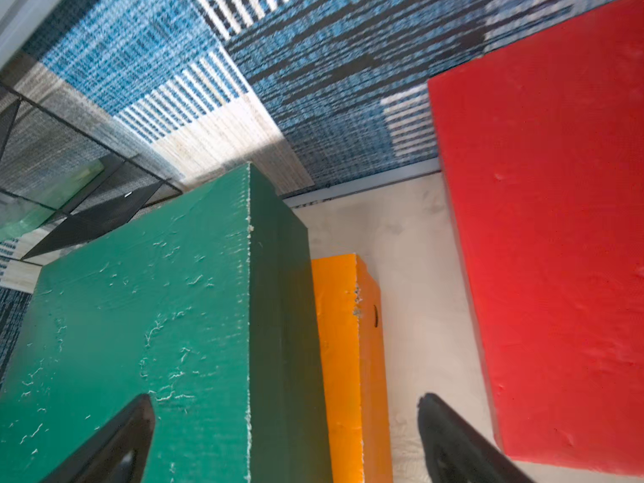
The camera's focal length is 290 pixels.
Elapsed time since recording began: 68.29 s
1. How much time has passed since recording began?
68.29 seconds have passed since recording began.
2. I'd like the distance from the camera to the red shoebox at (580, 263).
approximately 20.3 cm
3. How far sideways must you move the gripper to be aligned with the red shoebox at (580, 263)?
right by 20.8 cm
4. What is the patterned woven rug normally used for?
Covering a floor
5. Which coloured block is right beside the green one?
The orange one
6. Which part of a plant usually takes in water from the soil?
The roots
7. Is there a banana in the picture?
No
